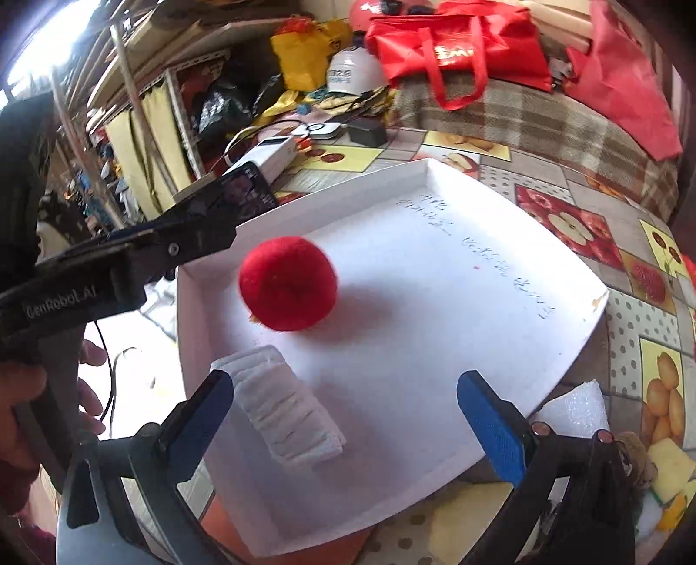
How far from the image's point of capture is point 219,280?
0.235 meters

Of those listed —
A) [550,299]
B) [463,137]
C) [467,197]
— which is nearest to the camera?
[550,299]

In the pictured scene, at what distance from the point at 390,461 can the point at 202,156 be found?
1.019 metres

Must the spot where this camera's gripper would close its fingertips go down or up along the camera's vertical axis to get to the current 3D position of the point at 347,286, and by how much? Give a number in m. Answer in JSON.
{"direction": "up", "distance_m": 0.043}

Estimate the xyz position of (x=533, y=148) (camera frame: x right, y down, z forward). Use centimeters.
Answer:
(37.8, -29.2, 37.8)

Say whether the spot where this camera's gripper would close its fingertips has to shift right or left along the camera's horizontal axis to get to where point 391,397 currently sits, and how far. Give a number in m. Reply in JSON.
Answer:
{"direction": "right", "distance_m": 0.028}

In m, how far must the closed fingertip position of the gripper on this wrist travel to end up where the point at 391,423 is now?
0.052

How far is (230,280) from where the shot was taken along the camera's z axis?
0.235m

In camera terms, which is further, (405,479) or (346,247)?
(346,247)

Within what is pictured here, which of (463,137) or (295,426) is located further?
(463,137)

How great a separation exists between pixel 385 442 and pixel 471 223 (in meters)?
0.215

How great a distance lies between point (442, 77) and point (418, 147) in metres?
0.191

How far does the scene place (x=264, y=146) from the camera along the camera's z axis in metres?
0.370

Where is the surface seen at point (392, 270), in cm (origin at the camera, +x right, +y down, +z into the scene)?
(3.9, -2.0, 21.8)

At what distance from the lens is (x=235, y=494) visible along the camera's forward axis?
107 millimetres

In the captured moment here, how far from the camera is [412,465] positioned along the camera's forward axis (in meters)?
0.128

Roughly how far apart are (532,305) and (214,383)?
0.220m

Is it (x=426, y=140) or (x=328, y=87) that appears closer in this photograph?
(x=426, y=140)

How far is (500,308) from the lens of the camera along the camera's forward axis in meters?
0.182

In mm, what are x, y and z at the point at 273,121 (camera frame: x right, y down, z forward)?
(-216, -528, 674)

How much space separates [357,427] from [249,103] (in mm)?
893

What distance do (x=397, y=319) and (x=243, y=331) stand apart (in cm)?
11.9

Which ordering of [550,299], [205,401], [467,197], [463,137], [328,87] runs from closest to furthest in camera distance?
[205,401] < [550,299] < [467,197] < [463,137] < [328,87]

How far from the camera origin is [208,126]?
66.9 cm

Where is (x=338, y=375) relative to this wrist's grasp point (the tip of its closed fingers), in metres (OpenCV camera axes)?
(-0.005, 0.017, 0.043)

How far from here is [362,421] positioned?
15.0cm

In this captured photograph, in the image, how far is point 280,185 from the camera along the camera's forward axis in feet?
1.161
